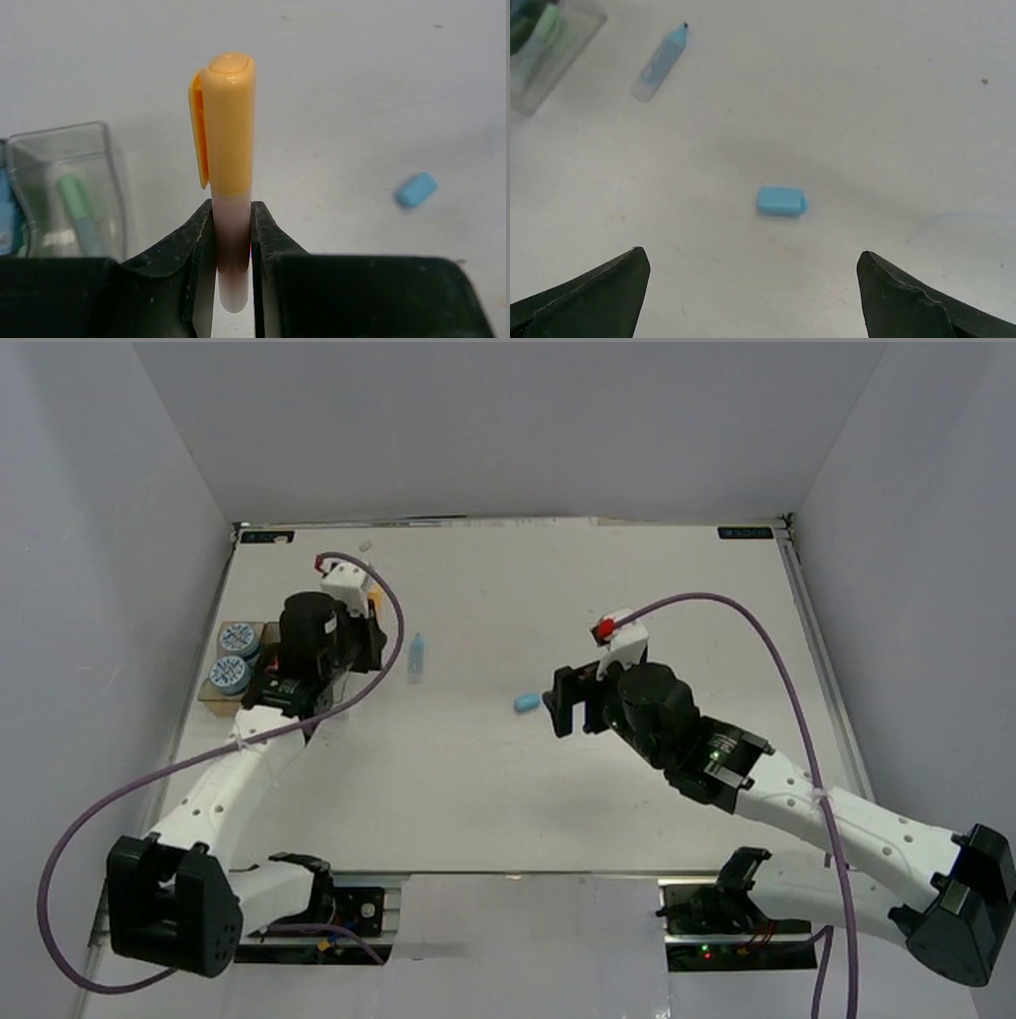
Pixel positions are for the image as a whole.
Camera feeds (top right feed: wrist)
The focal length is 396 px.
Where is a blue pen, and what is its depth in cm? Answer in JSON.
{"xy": [661, 61], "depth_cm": 42.5}
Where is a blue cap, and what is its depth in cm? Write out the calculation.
Location: (780, 201)
Edges: (756, 202), (807, 202)
Apparent size = 807 - 756 = 51 px
Actual size: about 4.6 cm
Depth = focal length * actual size / apparent size = 396 * 4.6 / 51 = 35.7 cm
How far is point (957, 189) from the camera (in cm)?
35.1
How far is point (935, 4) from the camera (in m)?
0.415
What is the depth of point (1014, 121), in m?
0.363
